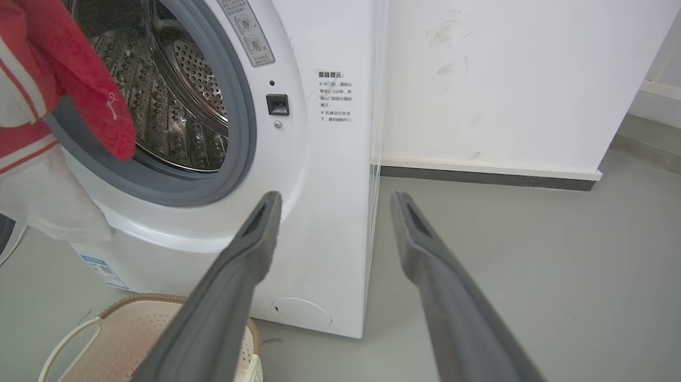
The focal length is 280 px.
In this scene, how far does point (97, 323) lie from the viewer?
437mm

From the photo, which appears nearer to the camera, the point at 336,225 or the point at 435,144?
the point at 336,225

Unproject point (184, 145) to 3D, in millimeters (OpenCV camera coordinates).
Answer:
(-369, -108, 638)

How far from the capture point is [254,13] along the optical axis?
0.236 m

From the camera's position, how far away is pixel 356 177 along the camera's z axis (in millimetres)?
303

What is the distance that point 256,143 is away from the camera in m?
0.324

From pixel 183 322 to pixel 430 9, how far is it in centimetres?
83.4

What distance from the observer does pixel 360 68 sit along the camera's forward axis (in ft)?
0.761

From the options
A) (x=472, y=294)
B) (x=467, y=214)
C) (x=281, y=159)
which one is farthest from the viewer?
(x=467, y=214)

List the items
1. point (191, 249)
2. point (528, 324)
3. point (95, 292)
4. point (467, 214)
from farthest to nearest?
point (467, 214)
point (95, 292)
point (528, 324)
point (191, 249)

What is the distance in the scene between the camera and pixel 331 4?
0.207m

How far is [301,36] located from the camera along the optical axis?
0.224 metres

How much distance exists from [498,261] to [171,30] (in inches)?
38.77

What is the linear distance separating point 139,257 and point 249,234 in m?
0.557

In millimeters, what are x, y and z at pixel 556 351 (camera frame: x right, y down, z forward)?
(412, 307, 526)

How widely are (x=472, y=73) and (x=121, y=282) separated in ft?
3.343

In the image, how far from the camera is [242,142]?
32.1cm

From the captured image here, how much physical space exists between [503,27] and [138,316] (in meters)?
1.023

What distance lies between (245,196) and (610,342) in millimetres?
737

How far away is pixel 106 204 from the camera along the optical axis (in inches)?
17.85

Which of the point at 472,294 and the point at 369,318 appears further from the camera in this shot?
the point at 369,318

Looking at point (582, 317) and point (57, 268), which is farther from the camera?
point (57, 268)

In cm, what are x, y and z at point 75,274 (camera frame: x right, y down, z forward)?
(-70.4, 22.3, 69.1)
